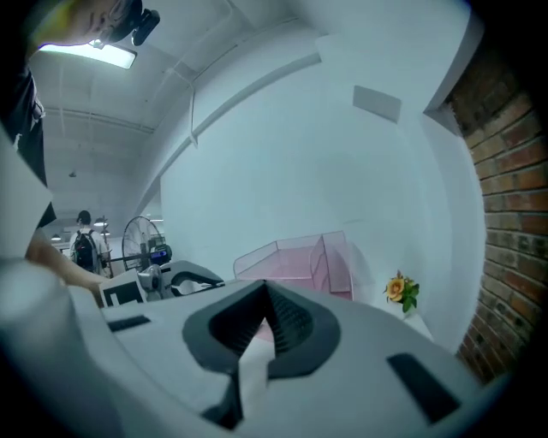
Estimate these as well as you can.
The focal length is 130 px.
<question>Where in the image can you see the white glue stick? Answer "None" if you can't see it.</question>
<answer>None</answer>
<question>Please compare the spot at pixel (232, 291) and the spot at pixel (367, 168) and say which is nearer to the camera.</question>
<answer>the spot at pixel (232, 291)</answer>
<question>What's the range from the camera to the spot at pixel (187, 211)? Use centimetres.</question>
<answer>around 108.8 cm</answer>
